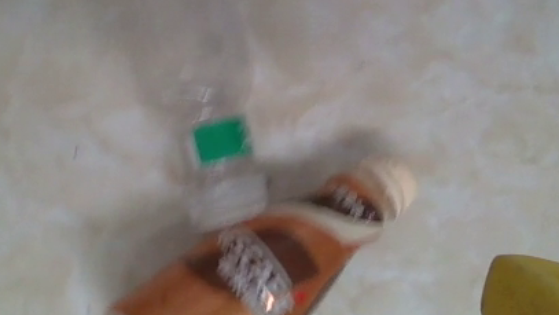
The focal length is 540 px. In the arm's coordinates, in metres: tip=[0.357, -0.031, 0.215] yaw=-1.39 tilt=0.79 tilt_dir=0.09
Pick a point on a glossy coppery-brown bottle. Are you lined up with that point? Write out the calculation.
Glossy coppery-brown bottle: pixel (257, 290)
Where the gripper would land if lowered vertically: (191, 271)
Error right in the picture ~ 0.028 m
Error up in the picture ~ -0.008 m
Picture right, in the arm's axes = (cos(yaw), sin(yaw)) = (cos(-1.39), sin(-1.39)) = (0.180, -0.984)
Picture up, in the arm's axes = (-sin(yaw), cos(yaw)) = (0.984, 0.180)
Move = error right * picture right + error up * picture up = 0.028 * (0.180, -0.984) + (-0.008) * (0.984, 0.180) = (-0.003, -0.029) m
Target = tip + move = (0.357, -0.031) + (-0.003, -0.029) = (0.354, -0.060) m
Length of the move = sqrt((-0.003)**2 + (-0.029)**2) = 0.029 m
Lined up (within 0.02 m)? 0.029 >= 0.02, so no
